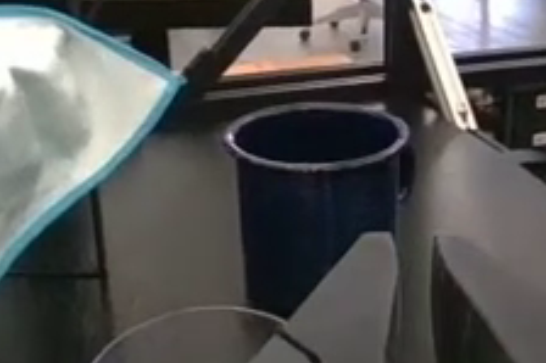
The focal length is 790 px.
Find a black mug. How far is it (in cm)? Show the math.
Pixel: (340, 188)
Endpoints: (241, 218), (402, 196)
Apparent size = sqrt((402 - 241)^2 + (218 - 196)^2) = 162 px
Physical size: about 8.7 cm
Distance from the camera = focal length * physical size / apparent size = 790 * 8.7 / 162 = 42.4 cm
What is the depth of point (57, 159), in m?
0.385
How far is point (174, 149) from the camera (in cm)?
67.5
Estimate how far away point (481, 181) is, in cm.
60.3
